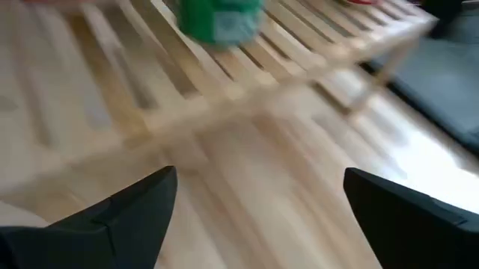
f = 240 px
(1) Please report the left/right offset of the green can at (x=218, y=19) from the gripper. I need it in centimeters. Leave out the unit. Use signs: + is right.
Solution: -2.8
(2) What's the approach-axis offset to the green can at (x=218, y=19) from the fingertips? I need it in centimeters. Leave out the unit.
Solution: 8.5
(3) By how much should the gripper move forward to bring its tips level with the shelf slats at (x=224, y=75)? I need it in centimeters. Leave out the unit.
Solution: 8.1
(4) lateral delta fingertips to the shelf slats at (x=224, y=75)
I need it in centimeters. Leave out the unit. Count right as positive.
Solution: -2.4
